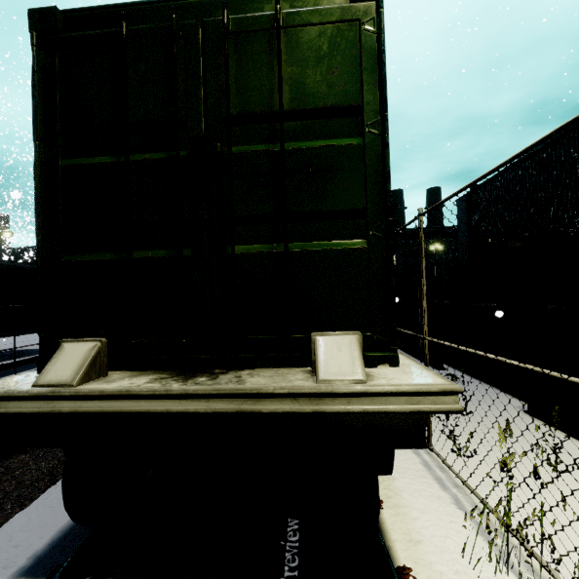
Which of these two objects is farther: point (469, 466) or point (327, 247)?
point (469, 466)

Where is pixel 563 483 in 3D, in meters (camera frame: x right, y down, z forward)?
(2.92, 2.08, 3.37)

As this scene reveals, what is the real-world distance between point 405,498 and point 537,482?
1.68m

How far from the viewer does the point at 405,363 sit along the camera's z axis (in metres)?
2.19

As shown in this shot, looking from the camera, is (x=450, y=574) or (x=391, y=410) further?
(x=450, y=574)

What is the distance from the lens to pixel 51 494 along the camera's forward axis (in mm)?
3236

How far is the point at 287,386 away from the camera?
5.55 feet

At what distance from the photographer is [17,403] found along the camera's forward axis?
1757 millimetres

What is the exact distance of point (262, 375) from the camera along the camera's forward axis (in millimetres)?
1946

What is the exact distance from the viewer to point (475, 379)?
749 cm

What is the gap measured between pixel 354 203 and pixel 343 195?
0.30ft

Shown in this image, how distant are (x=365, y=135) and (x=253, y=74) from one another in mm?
903

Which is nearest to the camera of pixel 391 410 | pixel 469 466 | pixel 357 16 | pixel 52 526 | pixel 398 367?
pixel 391 410

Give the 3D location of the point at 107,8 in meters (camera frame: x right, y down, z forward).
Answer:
(-1.33, -2.05, 2.28)

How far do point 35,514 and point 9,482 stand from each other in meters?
0.87

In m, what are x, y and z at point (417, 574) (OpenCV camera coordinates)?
(0.85, 1.90, 2.06)

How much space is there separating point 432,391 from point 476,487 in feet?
7.26

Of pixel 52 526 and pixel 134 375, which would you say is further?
pixel 52 526

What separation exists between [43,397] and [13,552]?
6.05ft

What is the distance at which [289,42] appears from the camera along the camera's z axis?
2.22m

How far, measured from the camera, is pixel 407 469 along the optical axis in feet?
11.3

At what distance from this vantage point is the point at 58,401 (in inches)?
68.6

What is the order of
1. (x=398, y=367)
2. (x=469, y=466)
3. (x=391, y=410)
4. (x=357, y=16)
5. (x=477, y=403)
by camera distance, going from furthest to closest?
(x=477, y=403) > (x=469, y=466) > (x=357, y=16) > (x=398, y=367) > (x=391, y=410)
